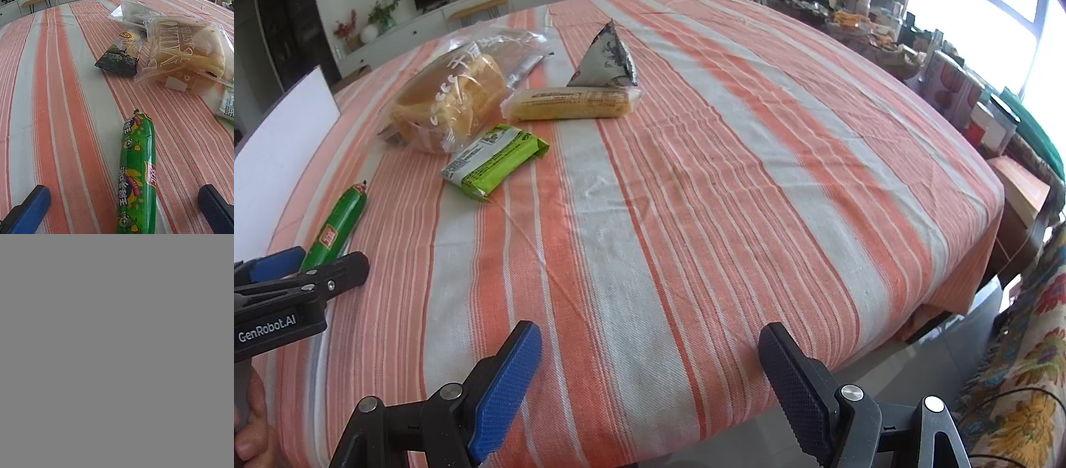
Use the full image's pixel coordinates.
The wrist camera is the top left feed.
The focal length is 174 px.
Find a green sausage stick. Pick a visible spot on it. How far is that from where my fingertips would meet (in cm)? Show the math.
Where the fingertips would meet: at (122, 181), depth ~ 13.1 cm
Green sausage stick: at (137, 182), depth ~ 9.2 cm
Ahead = object depth - fingertip depth = 9.2 - 13.1 = -3.9 cm
Right of the fingertips ~ 0.8 cm
Down from the fingertips ~ -1.0 cm
Straight-line distance = sqrt(ahead**2 + right**2 + down**2) = sqrt((-3.9)**2 + 0.8**2 + (-1.0)**2) = 4.1 cm
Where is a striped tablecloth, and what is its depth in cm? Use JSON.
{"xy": [53, 100], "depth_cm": 15.9}
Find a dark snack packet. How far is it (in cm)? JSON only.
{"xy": [120, 54], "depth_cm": 17.7}
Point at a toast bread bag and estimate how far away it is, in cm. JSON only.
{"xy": [188, 55], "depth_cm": 12.4}
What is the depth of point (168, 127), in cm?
13.9
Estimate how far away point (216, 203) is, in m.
0.081
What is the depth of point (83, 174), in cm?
11.8
